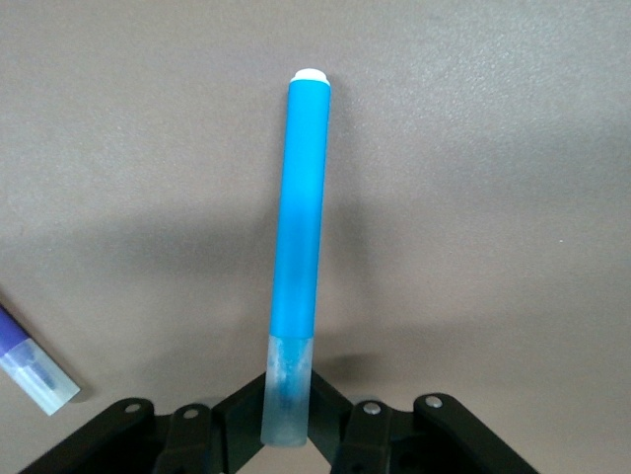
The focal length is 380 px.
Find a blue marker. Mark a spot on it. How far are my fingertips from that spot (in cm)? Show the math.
Where the fingertips would meet: at (292, 377), depth ≈ 16.4 cm
Blue marker: at (288, 377), depth ≈ 12.8 cm
Forward = object depth - fingertip depth = 12.8 - 16.4 = -3.6 cm
Right of the fingertips ≈ 0.1 cm
Down from the fingertips ≈ -1.3 cm
Total distance = √(forward² + right² + down²) = √((-3.6)² + 0.1² + (-1.3)²) = 3.8 cm
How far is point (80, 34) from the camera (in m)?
0.155
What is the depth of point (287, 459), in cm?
18.6
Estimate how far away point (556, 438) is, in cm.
17.3
